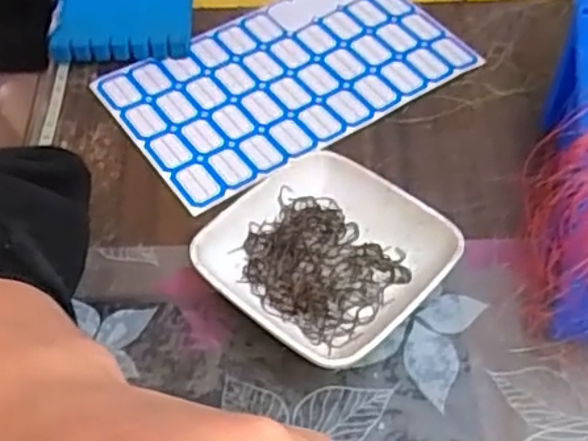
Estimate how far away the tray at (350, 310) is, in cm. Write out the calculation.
Endpoints: (253, 323), (392, 184)
Real size ≈ 9.2 cm
Size in the image = √((392 − 253)² + (323 − 184)²) = 197 px
Focal length ≈ 770 px
Distance = focal length × real size ÷ size in the image = 770 × 9.2 ÷ 197 = 36.0 cm
